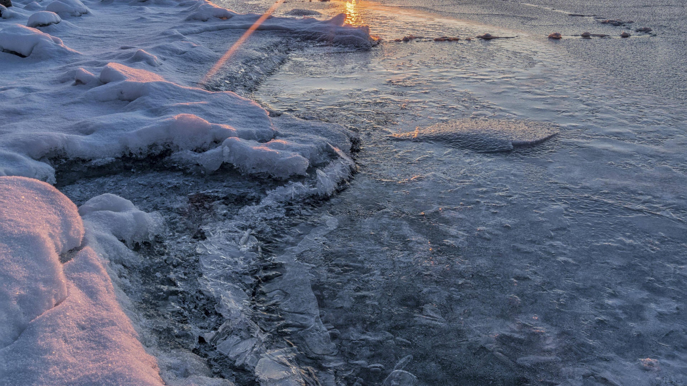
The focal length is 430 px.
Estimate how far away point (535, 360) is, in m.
1.78
